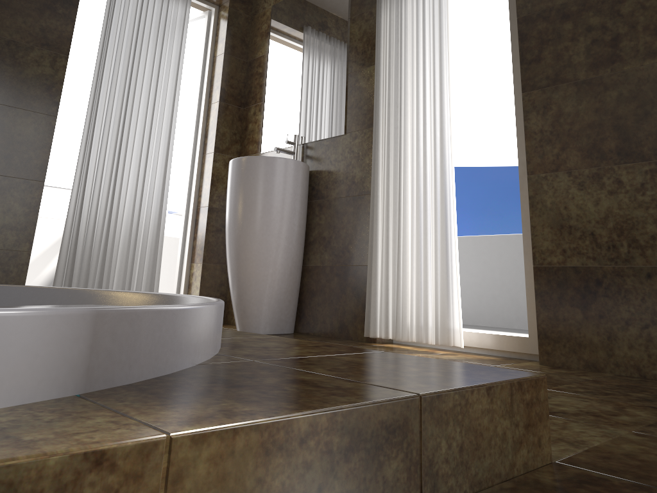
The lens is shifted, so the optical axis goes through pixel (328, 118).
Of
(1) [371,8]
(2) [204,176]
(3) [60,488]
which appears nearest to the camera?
(3) [60,488]

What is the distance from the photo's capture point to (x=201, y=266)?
11.4 feet

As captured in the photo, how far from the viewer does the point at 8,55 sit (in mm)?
2898

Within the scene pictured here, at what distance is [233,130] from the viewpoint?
12.5 ft

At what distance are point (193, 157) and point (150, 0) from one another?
42.2 inches

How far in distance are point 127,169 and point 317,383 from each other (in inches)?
108

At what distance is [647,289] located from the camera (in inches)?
73.5

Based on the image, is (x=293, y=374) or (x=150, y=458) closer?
(x=150, y=458)

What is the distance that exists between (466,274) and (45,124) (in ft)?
12.7

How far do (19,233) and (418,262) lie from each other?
1.98 metres

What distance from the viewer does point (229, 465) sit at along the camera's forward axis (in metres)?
0.48

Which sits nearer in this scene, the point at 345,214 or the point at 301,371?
the point at 301,371

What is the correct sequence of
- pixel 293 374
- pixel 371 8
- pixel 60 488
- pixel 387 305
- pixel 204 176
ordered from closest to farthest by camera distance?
pixel 60 488 → pixel 293 374 → pixel 387 305 → pixel 371 8 → pixel 204 176

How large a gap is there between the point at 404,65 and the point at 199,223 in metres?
1.73

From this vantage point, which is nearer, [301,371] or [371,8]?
[301,371]

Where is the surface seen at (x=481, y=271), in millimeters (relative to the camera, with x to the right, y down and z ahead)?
(1412, 1405, 5118)

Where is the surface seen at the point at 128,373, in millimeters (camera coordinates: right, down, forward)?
(-236, 300, 654)

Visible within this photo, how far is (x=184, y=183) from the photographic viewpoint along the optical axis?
12.4 ft

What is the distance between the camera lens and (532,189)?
88.1 inches

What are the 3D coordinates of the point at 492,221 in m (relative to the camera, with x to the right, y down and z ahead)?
(4.79, 3.00, 16.20)

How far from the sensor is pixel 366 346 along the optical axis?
247 centimetres

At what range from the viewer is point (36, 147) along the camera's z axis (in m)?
2.92

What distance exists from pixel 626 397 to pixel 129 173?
2638 mm
